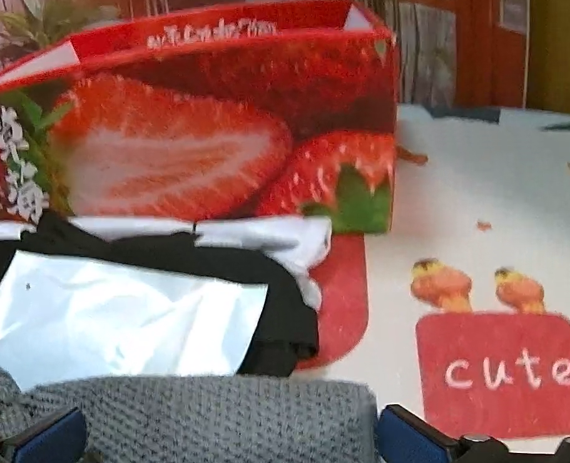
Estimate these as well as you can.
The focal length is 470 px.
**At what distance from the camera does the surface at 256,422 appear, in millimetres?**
138 mm

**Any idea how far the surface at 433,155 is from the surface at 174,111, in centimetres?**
23.2 cm

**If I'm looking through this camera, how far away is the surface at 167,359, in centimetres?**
19.3 cm

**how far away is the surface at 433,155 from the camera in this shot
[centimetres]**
39.0 cm

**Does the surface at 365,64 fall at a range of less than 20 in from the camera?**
Yes

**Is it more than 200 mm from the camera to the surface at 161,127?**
Yes

